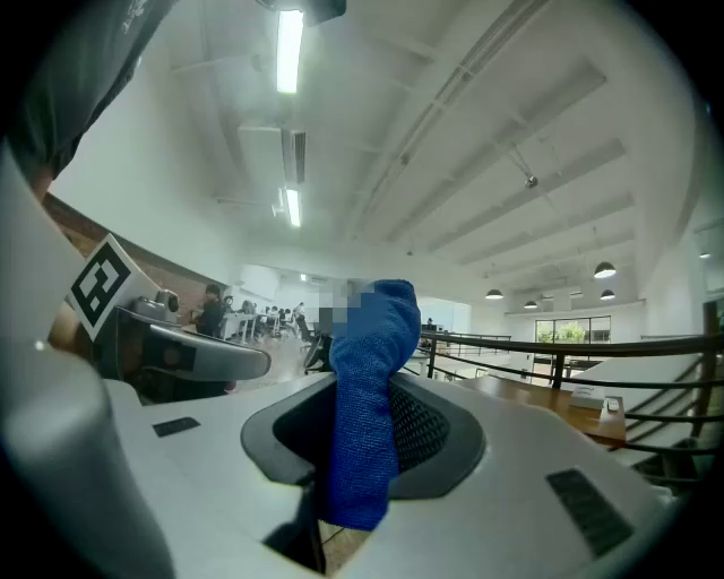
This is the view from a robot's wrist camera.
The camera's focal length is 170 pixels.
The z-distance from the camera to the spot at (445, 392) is 69mm.
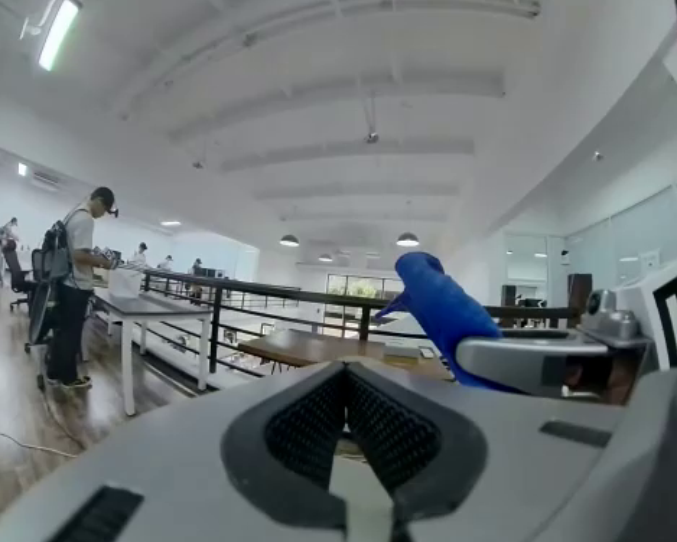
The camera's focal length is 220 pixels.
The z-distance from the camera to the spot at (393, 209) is 5242mm.
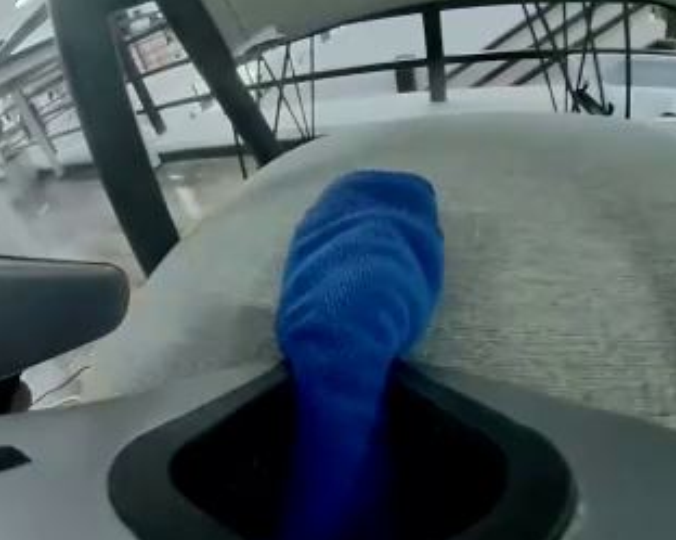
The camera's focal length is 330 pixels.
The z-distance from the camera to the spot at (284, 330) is 108mm.
